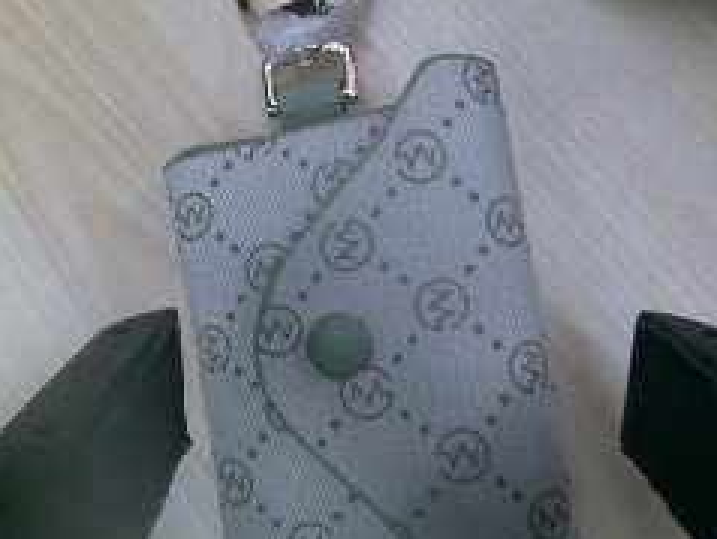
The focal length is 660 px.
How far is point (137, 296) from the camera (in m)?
0.14
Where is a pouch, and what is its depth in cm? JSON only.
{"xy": [387, 386], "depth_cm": 10.7}
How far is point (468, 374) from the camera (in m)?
0.11
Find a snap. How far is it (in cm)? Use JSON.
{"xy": [338, 344], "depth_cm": 10.6}
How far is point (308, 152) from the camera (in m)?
0.11
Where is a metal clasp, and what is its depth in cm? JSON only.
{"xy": [302, 7], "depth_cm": 12.6}
